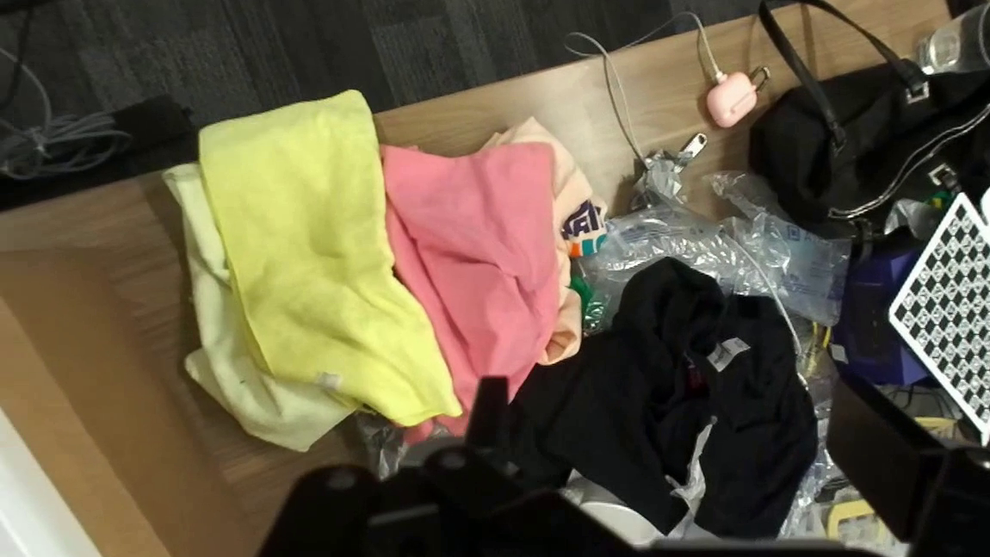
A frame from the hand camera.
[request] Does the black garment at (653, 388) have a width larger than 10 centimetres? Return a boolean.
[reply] true
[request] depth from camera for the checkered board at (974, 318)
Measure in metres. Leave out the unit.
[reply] 0.86
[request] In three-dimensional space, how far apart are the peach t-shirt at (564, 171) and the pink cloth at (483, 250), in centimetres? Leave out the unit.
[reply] 14
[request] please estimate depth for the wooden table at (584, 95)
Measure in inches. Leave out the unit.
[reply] 29
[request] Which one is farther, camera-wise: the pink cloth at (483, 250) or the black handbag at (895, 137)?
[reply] black handbag
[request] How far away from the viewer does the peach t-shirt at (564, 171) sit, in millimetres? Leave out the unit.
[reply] 654
